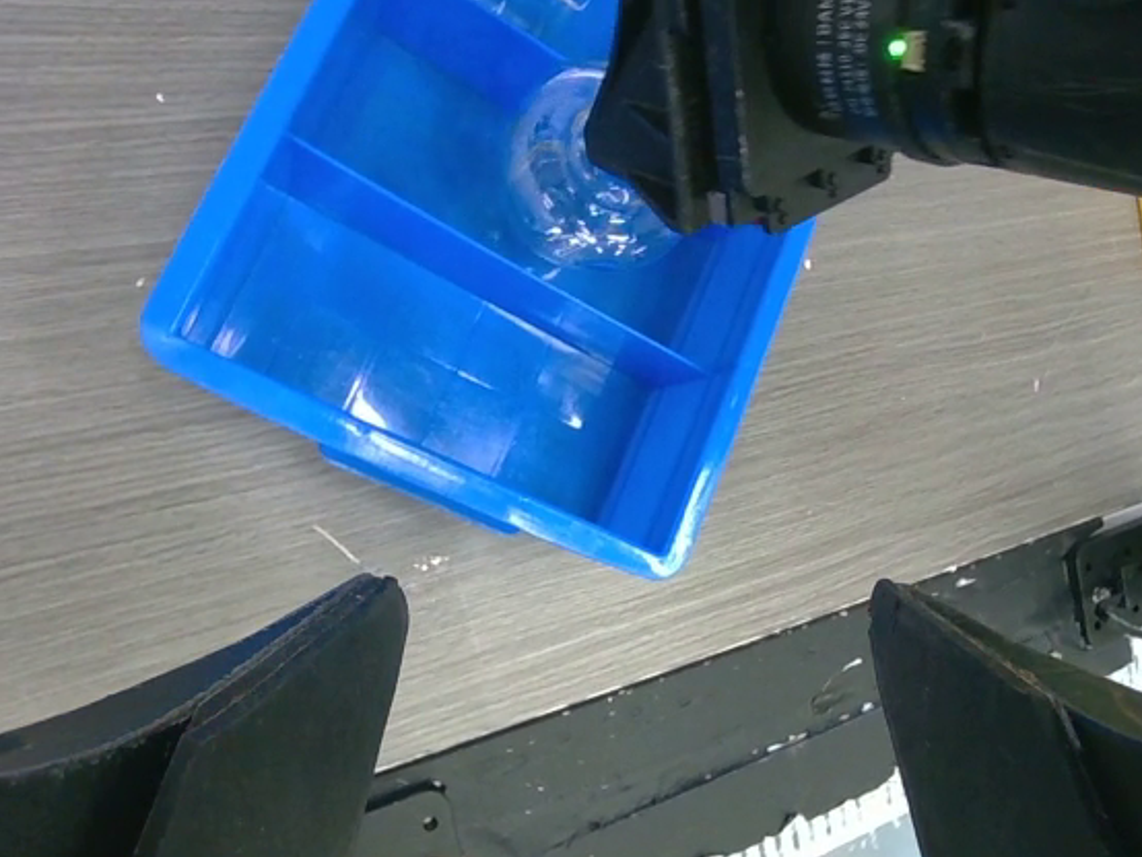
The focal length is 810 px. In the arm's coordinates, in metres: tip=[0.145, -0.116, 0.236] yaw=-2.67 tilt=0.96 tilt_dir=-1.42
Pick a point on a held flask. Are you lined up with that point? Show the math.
Held flask: pixel (580, 190)
Spot straight below the gripper: (427, 538)
Gap right in the picture ≈ 0.043 m
Gap up in the picture ≈ 0.133 m
Picture right, in the arm's axes = (cos(yaw), sin(yaw)) = (cos(-2.67), sin(-2.67)) = (-0.891, -0.454)
Picture up, in the arm's axes = (-sin(yaw), cos(yaw)) = (0.454, -0.891)
Move = gap right * picture right + gap up * picture up = 0.043 * (-0.891, -0.454) + 0.133 * (0.454, -0.891) = (0.022, -0.138) m
Goal = tip + move = (0.145, -0.116) + (0.022, -0.138) = (0.167, -0.254) m
Distance to move = sqrt(0.022^2 + (-0.138)^2) = 0.140 m
Lined up (within 0.02 m)? 0.140 >= 0.02, so no
